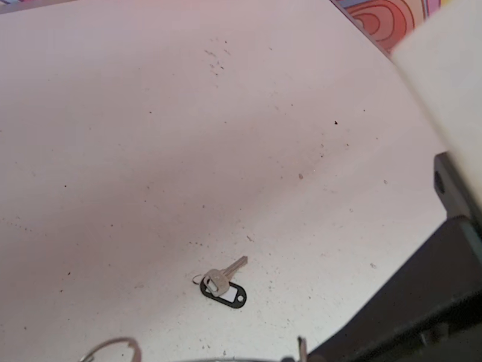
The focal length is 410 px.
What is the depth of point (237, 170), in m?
0.50
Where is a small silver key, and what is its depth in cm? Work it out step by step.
Pixel: (218, 277)
Edges: (208, 290), (242, 256)
Size in the image = sqrt((242 - 208)**2 + (290 - 256)**2) = 48 px
True size ~ 4.7 cm
Distance = focal length * true size / size in the image = 410 * 4.7 / 48 = 40.1 cm
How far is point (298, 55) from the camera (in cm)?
67.0
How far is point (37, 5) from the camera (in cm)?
56.6
